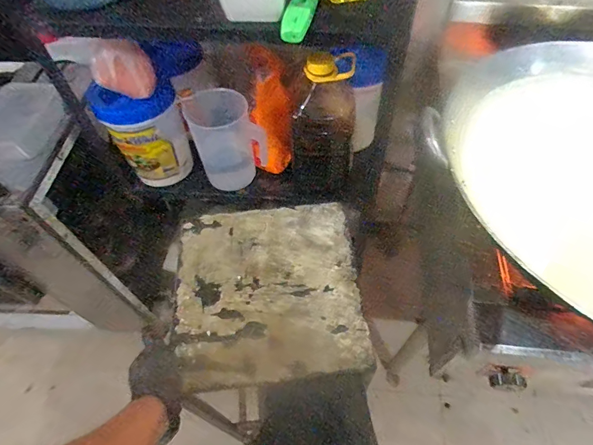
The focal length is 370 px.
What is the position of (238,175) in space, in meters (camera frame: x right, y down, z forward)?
(-0.144, -0.118, 0.941)

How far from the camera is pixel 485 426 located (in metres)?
1.070

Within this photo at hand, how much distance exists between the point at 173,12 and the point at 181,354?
2.036ft

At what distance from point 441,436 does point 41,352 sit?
1.367 metres

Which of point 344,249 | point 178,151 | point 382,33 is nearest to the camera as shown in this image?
point 344,249

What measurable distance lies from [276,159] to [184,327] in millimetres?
459

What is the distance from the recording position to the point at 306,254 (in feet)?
2.079

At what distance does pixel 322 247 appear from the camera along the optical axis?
639mm

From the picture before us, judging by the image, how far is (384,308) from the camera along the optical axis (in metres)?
1.186

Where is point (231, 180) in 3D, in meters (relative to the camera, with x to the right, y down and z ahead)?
(-0.163, -0.106, 0.951)

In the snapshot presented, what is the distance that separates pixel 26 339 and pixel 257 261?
119.1 cm

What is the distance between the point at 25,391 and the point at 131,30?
4.200 feet

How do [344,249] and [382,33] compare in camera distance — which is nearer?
[344,249]

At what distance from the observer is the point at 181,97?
0.801 m

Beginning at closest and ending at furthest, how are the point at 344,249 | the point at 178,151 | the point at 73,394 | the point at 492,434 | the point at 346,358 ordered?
the point at 346,358, the point at 344,249, the point at 178,151, the point at 492,434, the point at 73,394

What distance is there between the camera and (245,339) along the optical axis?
56.2cm

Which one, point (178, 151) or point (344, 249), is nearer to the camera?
point (344, 249)

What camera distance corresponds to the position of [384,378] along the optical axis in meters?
1.132

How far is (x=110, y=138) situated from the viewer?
82.1 cm

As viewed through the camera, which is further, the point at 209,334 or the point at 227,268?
the point at 227,268

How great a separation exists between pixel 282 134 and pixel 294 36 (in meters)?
0.328

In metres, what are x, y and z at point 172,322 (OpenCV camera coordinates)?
(-0.186, 0.150, 0.572)

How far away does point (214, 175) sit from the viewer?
938mm
